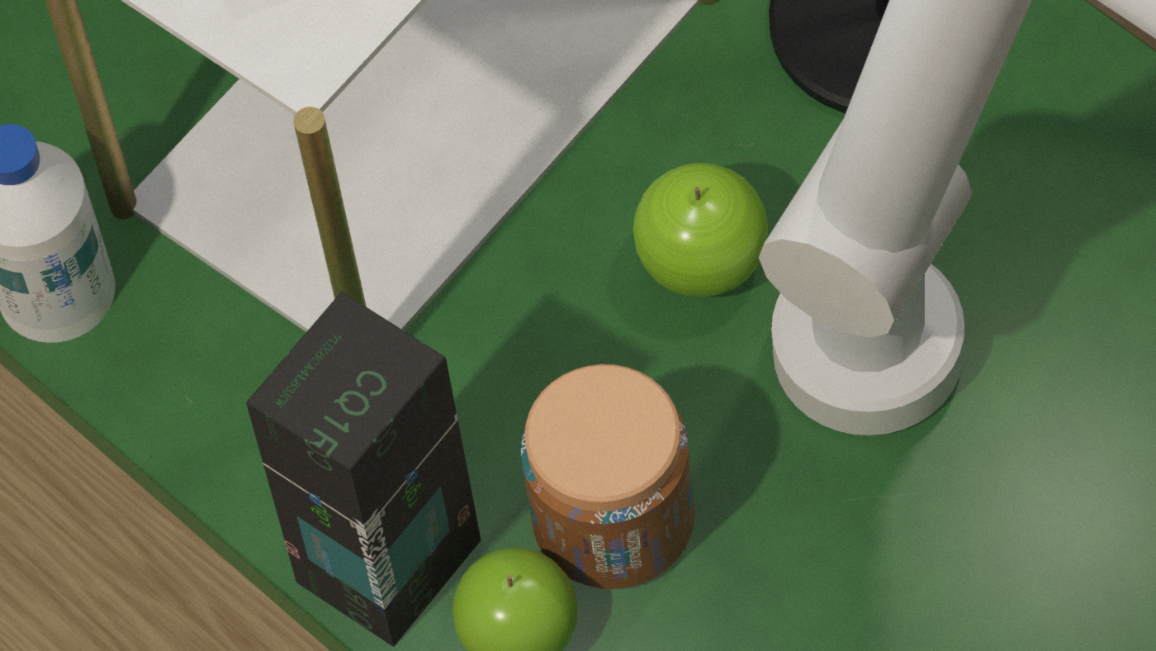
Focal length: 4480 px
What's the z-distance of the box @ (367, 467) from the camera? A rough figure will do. 2.2m
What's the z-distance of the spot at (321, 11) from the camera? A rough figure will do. 2.3m
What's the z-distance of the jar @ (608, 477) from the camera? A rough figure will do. 2.3m
